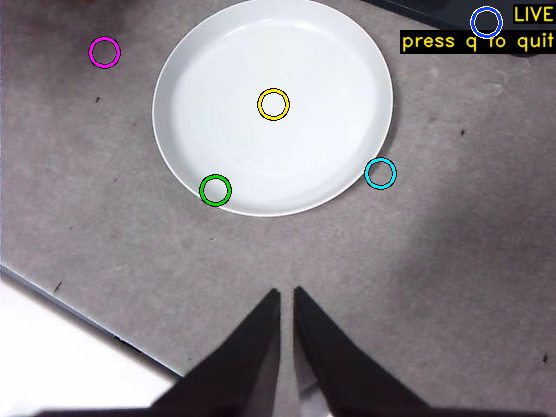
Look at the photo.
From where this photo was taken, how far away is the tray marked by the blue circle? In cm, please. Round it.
32 centimeters

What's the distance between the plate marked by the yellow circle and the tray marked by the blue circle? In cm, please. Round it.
18 centimeters

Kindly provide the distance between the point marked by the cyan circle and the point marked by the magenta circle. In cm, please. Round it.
26 centimeters

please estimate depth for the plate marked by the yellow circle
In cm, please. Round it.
32 centimeters

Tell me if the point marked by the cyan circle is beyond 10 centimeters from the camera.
yes

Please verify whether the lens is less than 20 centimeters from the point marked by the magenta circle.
no

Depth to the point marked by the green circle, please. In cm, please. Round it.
30 centimeters

